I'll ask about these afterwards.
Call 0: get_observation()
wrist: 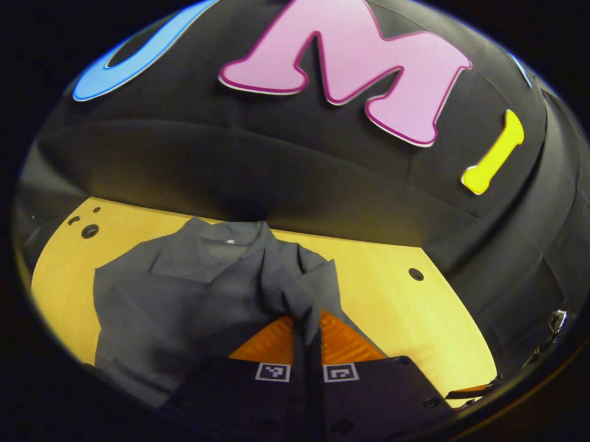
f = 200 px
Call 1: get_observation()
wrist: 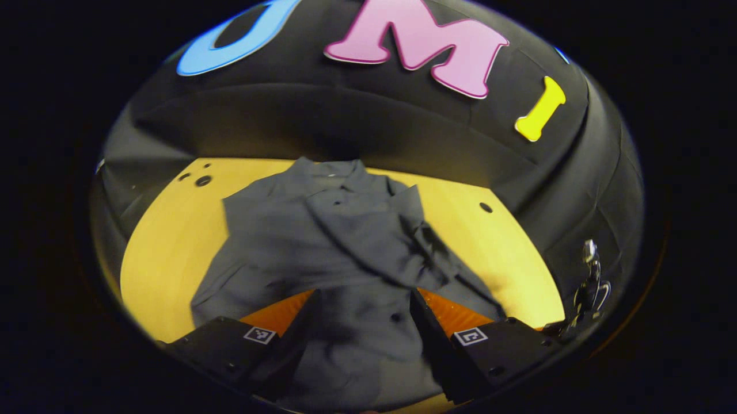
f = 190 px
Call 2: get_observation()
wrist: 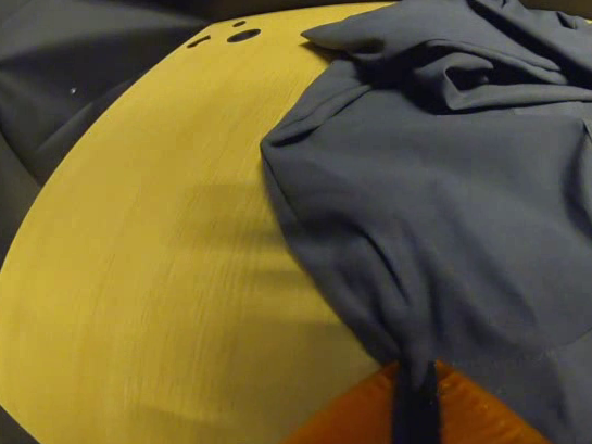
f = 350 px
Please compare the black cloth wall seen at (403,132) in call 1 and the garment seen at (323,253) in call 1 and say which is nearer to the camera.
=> garment
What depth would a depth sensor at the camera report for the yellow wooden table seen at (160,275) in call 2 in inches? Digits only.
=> 8.5
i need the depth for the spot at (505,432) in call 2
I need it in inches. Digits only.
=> 2.8
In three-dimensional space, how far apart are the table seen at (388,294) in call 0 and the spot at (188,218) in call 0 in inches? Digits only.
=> 18.8
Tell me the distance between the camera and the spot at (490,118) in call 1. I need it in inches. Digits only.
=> 12.0
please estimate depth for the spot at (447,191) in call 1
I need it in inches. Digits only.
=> 19.5
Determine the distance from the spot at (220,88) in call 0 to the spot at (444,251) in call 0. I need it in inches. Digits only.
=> 28.1
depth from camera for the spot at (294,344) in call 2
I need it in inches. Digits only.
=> 6.3
